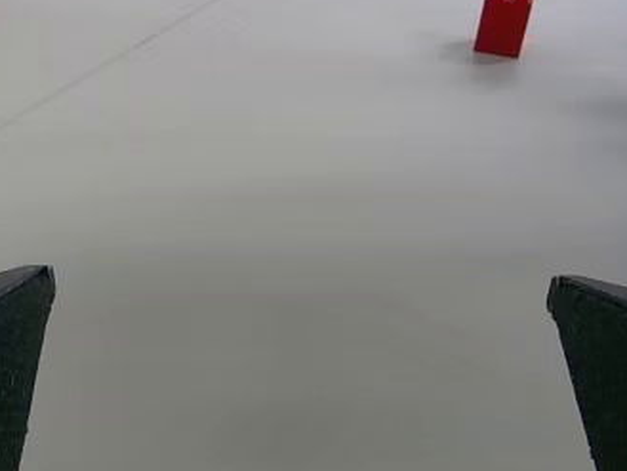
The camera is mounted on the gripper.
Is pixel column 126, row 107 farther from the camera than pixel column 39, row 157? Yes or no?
Yes.
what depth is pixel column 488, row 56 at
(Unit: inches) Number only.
21.7
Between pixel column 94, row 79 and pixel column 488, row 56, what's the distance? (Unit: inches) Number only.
10.9
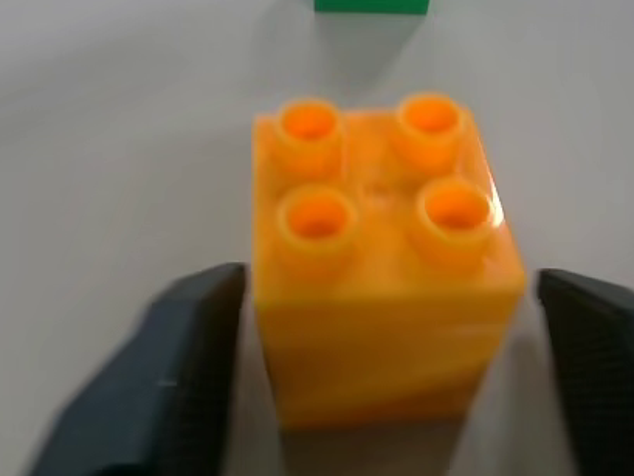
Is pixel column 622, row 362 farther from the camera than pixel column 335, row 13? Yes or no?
No.
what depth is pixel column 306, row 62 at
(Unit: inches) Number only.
6.6
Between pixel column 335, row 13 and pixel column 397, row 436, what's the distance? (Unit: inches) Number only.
5.1
